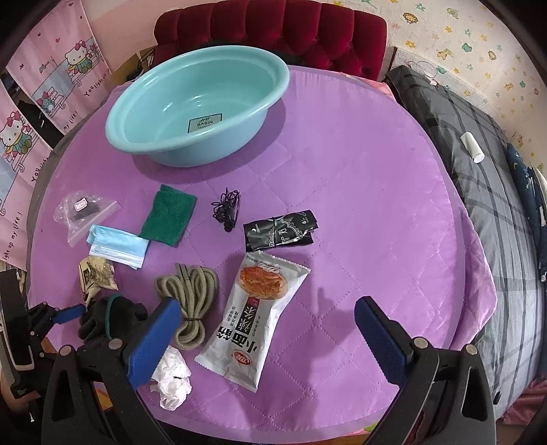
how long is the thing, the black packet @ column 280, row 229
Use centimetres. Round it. Physically, the black packet @ column 280, row 229 is about 8 cm in length.
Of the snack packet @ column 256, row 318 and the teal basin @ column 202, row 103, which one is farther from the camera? From the camera's viewpoint, the farther of the teal basin @ column 202, row 103 and the snack packet @ column 256, row 318 is the teal basin.
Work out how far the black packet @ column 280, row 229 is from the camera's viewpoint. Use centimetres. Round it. From the viewpoint of this photo, the black packet @ column 280, row 229 is 22 cm away.
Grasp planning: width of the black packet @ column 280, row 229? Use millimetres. The real width of the black packet @ column 280, row 229 is roughly 32 mm.
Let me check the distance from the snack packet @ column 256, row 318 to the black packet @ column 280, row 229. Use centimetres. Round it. distance from the snack packet @ column 256, row 318 to the black packet @ column 280, row 229 is roughly 9 cm
